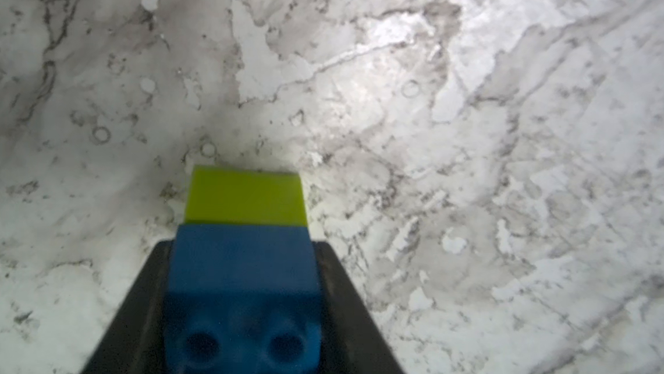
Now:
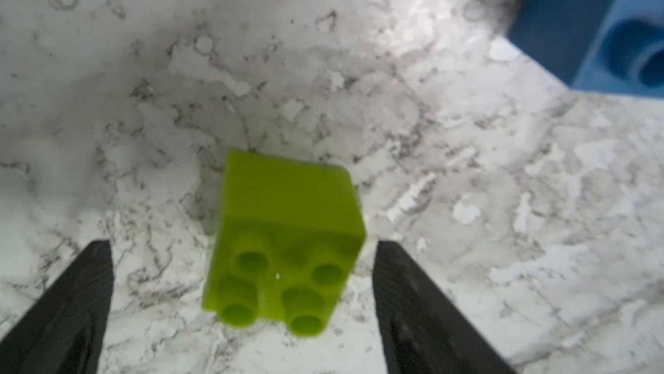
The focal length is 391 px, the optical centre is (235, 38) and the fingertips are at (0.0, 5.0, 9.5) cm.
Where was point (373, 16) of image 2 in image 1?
[332, 108]
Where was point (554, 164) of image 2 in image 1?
[516, 193]
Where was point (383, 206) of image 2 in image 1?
[381, 249]
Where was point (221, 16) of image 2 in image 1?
[217, 128]
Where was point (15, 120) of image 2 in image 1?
[77, 228]
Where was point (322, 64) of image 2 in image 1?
[302, 148]
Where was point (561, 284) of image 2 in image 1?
[561, 292]
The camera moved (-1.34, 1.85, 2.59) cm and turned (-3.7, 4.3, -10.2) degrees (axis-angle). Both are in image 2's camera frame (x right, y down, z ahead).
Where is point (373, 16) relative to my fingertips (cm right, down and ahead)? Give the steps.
Same point in image 1: (332, 108)
Lens distortion: small
Without the rotation = (332, 108) rotated by (3.7, -4.3, 10.2) degrees = (289, 95)
Parallax in x = 289 - 373 = -84 px
Pixels from centre = 289 - 235 = 54 px
Depth = (focal length * move right - pixels from centre * move ahead) / parallax = (391 * (-1.34) - 54 * 2.59) / (-84) = (-523.94 - 139.86) / (-84) = -663.8 / (-84) = 7.9 cm
Right of the camera = (x - centre x) * depth / focal length = (373 - 235) * 7.9 / 391 = 2.8 cm
Down from the camera = (y - centre y) * depth / focal length = (16 - 38) * 7.9 / 391 = -0.4 cm
From the fingertips = (right, down, depth) - fingertips = (2.8, -0.4, 7.9) - (0.0, 5.0, 9.5) = (2.8, -5.4, -1.6) cm
Between the fingers? no
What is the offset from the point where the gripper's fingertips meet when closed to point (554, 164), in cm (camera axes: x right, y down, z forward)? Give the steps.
Same point in image 1: (516, 193)
Lens distortion: small
Without the rotation = (516, 193) rotated by (3.7, -4.3, 10.2) degrees = (441, 199)
Parallax in x = 441 - 554 = -113 px
Pixels from centre = 441 - 235 = 206 px
Depth = (focal length * move right - pixels from centre * move ahead) / parallax = (391 * (-1.34) - 206 * 2.59) / (-113) = (-523.94 - 533.54) / (-113) = -1057.48 / (-113) = 9.4 cm
Right of the camera ≈ 7.6 cm
Down from the camera ≈ 2.8 cm
From the fingertips = (right, down, depth) - fingertips = (7.6, 2.8, 9.4) - (0.0, 5.0, 9.5) = (7.6, -2.2, -0.1) cm
Between the fingers? no
